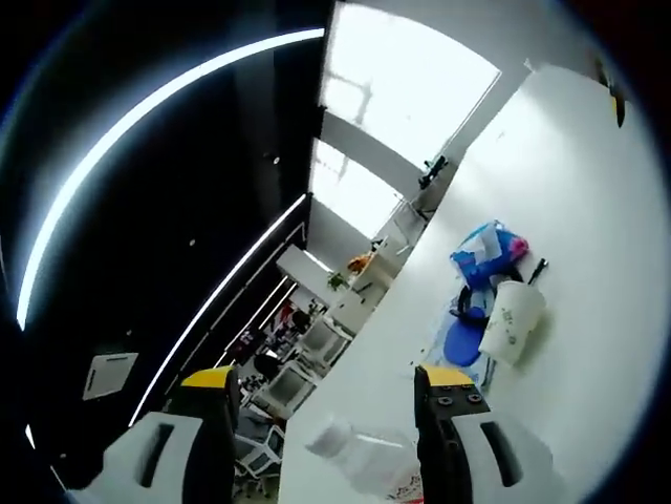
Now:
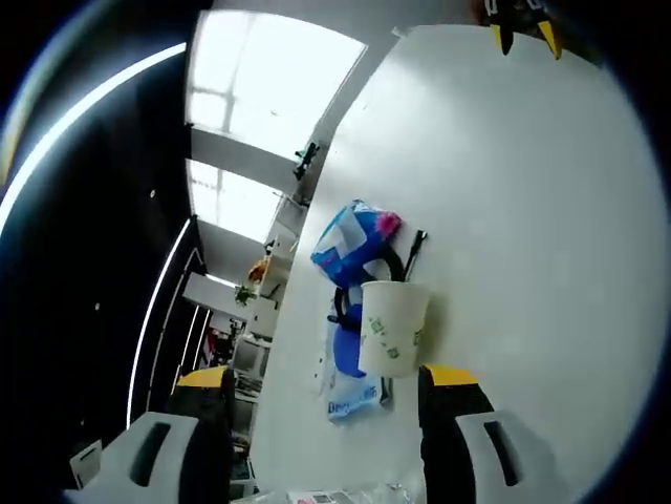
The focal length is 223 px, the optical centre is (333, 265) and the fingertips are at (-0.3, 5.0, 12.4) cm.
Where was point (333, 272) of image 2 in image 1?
[469, 272]
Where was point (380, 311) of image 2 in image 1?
[512, 305]
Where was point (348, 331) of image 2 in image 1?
[465, 325]
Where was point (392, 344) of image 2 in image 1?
[514, 333]
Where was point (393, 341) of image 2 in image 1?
[515, 331]
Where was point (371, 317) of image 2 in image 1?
[504, 308]
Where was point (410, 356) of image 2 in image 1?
[520, 348]
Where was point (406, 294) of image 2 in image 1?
[533, 297]
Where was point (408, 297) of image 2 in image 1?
[534, 300]
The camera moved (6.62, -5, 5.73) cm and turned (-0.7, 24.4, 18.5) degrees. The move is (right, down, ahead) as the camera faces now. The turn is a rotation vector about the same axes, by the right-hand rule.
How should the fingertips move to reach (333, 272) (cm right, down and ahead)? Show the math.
Match in image 1: (469, 272)
Lens distortion: too large to triangulate
Depth ≈ 32.6 cm
Right of the camera = (x − centre x) × depth ÷ focal length = (333 − 333) × 32.6 ÷ 223 = 0.0 cm
Down from the camera = (y − centre y) × depth ÷ focal length = (272 − 265) × 32.6 ÷ 223 = 1.0 cm
From the fingertips = (right, down, depth) − fingertips = (0.0, 1.0, 32.6) − (-0.3, 5.0, 12.4) = (0.3, -4.0, 20.2) cm
Between the fingers? no
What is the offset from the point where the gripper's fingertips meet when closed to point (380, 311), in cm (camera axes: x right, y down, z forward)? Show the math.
Match in image 1: (512, 305)
Lens distortion: too large to triangulate
Depth ≈ 19.0 cm
Right of the camera = (x − centre x) × depth ÷ focal length = (380 − 333) × 19.0 ÷ 223 = 4.0 cm
Down from the camera = (y − centre y) × depth ÷ focal length = (311 − 265) × 19.0 ÷ 223 = 3.9 cm
From the fingertips = (right, down, depth) − fingertips = (4.0, 3.9, 19.0) − (-0.3, 5.0, 12.4) = (4.3, -1.1, 6.6) cm
Between the fingers? no
